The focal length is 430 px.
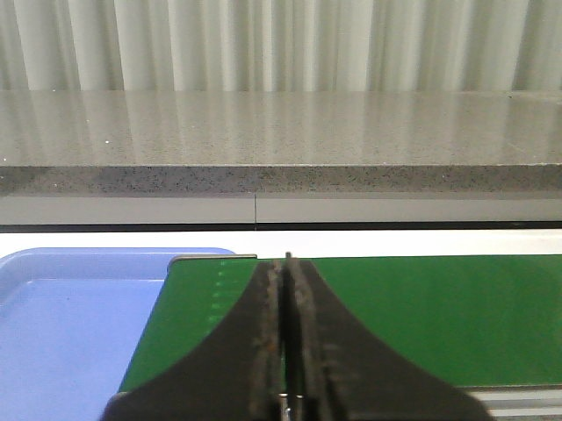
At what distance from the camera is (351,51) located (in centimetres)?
102.0

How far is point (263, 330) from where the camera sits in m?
0.08

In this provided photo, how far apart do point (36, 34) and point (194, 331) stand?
99.5cm

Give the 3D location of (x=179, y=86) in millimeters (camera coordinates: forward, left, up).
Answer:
(1060, 249, 260)

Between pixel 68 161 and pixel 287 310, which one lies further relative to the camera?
pixel 68 161

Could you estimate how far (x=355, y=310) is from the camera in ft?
1.02

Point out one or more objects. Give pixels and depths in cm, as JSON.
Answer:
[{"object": "tray", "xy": [62, 324], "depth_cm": 40.5}]

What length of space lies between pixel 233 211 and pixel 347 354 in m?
0.51

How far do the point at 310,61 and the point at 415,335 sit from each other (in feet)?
2.77

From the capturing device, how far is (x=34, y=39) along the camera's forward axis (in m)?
1.01

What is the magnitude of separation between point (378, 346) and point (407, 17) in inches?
41.36

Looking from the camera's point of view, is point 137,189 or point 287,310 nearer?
point 287,310

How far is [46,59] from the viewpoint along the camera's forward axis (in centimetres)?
104.3

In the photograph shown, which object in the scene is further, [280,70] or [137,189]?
[280,70]

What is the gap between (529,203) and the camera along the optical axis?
22.69 inches

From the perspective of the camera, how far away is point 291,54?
3.396 ft

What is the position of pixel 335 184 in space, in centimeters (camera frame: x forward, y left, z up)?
(55.4, -7.0, 1.1)

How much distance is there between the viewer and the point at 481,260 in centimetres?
37.4
